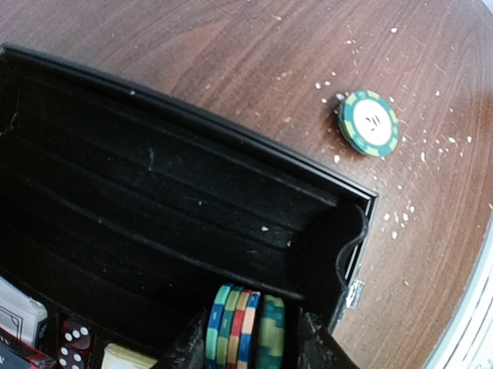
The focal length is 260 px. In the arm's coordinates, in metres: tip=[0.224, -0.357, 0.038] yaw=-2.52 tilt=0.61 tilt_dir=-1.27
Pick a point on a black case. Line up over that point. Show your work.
Black case: pixel (142, 201)
Going straight down, the gripper lands at: (256, 326)
Error right in the picture: about -0.047 m
Error up in the picture: about 0.050 m
Picture right, in the arm's axes = (cos(yaw), sin(yaw)) = (cos(-2.52), sin(-2.52)) = (-0.813, -0.582)
Picture up, in the arm's axes = (-sin(yaw), cos(yaw)) = (0.582, -0.813)
Move = error right * picture right + error up * picture up = -0.047 * (-0.813, -0.582) + 0.050 * (0.582, -0.813) = (0.067, -0.013) m
Target = tip + move = (0.224, -0.357) + (0.067, -0.013) = (0.291, -0.370) m
Length of the move = sqrt(0.067^2 + (-0.013)^2) = 0.068 m
Already lined up (within 0.02 m)? 0.068 >= 0.02, so no
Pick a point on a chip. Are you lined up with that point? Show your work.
Chip: pixel (368, 124)
Going straight down, the gripper lands at: (256, 326)
Error right in the picture: about 0.066 m
Error up in the picture: about 0.095 m
Picture right, in the arm's axes = (cos(yaw), sin(yaw)) = (cos(-2.52), sin(-2.52)) = (-0.813, -0.582)
Picture up, in the arm's axes = (-sin(yaw), cos(yaw)) = (0.582, -0.813)
Move = error right * picture right + error up * picture up = 0.066 * (-0.813, -0.582) + 0.095 * (0.582, -0.813) = (0.002, -0.116) m
Target = tip + move = (0.224, -0.357) + (0.002, -0.116) = (0.226, -0.473) m
Length of the move = sqrt(0.002^2 + (-0.116)^2) = 0.116 m
Lined up (within 0.02 m)? 0.116 >= 0.02, so no
